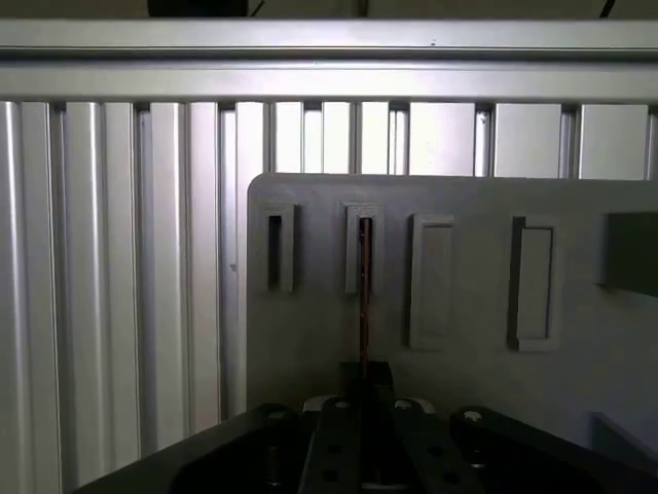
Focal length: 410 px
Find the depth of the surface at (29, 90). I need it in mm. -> Estimated at 187 millimetres.
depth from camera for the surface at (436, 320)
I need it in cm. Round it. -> It's about 18 centimetres away.
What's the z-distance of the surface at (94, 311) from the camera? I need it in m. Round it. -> Looks like 0.19 metres.
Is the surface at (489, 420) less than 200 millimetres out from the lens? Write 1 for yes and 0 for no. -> 1
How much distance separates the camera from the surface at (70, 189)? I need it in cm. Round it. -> Roughly 19 centimetres.
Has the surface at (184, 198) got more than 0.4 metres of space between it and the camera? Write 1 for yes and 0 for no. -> 0
